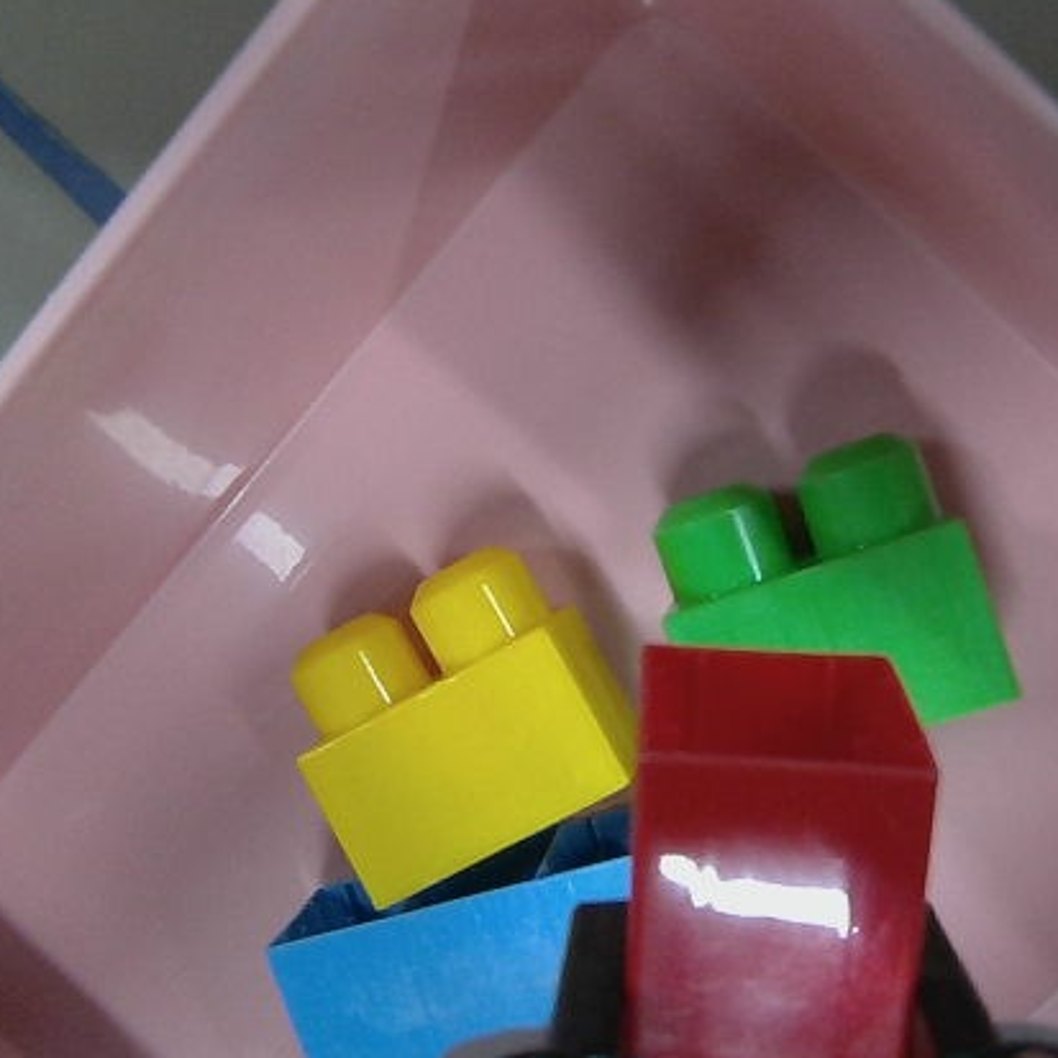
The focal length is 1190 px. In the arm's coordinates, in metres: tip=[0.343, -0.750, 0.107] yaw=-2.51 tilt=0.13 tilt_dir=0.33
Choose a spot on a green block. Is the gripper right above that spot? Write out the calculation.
Green block: pixel (890, 585)
Where the gripper would land: (751, 974)
Offset right in the image: about 0.023 m
Offset up in the image: about 0.044 m
Image right, in the arm's axes = (cos(yaw), sin(yaw)) = (cos(-2.51), sin(-2.51)) = (-0.807, -0.590)
Image up, in the arm's axes = (-sin(yaw), cos(yaw)) = (0.590, -0.807)
Move = offset right * image right + offset up * image up = 0.023 * (-0.807, -0.590) + 0.044 * (0.590, -0.807) = (0.007, -0.049) m
Target = tip + move = (0.343, -0.750) + (0.007, -0.049) = (0.350, -0.799) m
Length of the move = sqrt(0.007^2 + (-0.049)^2) = 0.049 m
Lined up (within 0.02 m)? 0.049 >= 0.02, so no
